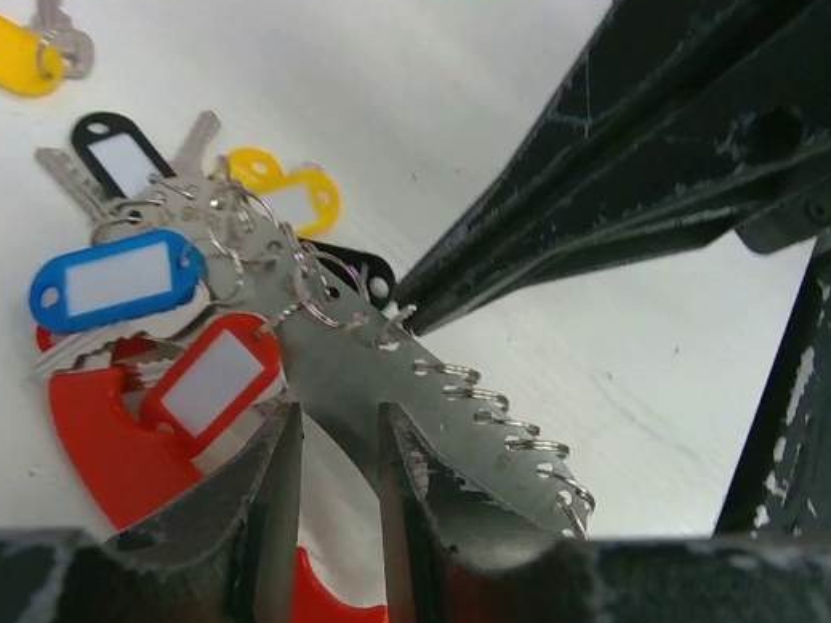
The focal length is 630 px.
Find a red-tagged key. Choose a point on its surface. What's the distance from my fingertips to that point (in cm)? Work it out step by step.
Where the fingertips would meet: at (337, 416), depth ≈ 14.9 cm
Red-tagged key: at (226, 369), depth ≈ 15.7 cm
Ahead = object depth - fingertip depth = 15.7 - 14.9 = 0.8 cm
Right of the fingertips ≈ -2.8 cm
Down from the fingertips ≈ -1.1 cm
Total distance = √(ahead² + right² + down²) = √(0.8² + (-2.8)² + (-1.1)²) = 3.1 cm
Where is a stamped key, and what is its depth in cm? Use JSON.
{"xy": [55, 28], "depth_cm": 21.0}
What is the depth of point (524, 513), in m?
0.149
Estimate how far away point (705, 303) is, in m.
0.272
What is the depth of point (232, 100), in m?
0.225
